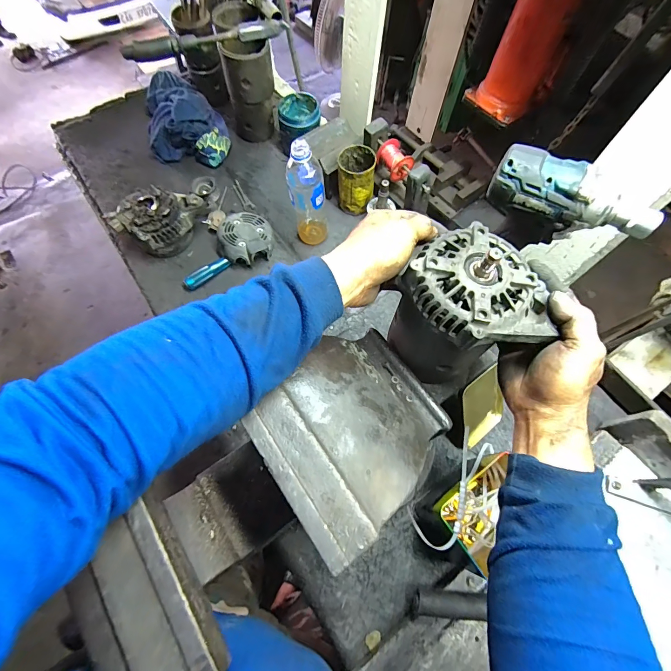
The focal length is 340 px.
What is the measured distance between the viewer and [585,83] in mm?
745

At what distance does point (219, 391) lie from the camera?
0.246m

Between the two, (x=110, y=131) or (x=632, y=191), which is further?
(x=110, y=131)

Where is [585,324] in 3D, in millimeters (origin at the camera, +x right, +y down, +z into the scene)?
(206, -9, 282)

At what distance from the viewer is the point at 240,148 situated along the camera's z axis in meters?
0.832

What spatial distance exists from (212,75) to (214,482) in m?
0.908

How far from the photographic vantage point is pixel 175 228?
2.155 feet

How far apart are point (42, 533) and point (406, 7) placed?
8.060 feet

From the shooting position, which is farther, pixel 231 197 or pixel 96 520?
pixel 231 197

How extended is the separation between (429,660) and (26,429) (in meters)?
0.509

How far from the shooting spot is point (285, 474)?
27.8cm

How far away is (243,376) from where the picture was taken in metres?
0.256

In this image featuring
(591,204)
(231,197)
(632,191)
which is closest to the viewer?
(591,204)

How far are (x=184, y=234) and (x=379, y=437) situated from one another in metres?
0.597

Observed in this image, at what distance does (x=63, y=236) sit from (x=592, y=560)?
2.180 m

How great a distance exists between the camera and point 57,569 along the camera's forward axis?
181 millimetres

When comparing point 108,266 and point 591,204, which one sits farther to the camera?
point 108,266

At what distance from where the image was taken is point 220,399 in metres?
0.250

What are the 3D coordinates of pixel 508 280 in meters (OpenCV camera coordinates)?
(0.154, -0.049, 0.304)

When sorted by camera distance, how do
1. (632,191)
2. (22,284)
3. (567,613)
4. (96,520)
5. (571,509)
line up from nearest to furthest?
(96,520) → (567,613) → (571,509) → (632,191) → (22,284)

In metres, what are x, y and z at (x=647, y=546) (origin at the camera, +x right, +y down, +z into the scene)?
(0.442, 0.299, 0.483)

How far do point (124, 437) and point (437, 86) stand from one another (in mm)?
1234

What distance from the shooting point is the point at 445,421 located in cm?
38.1
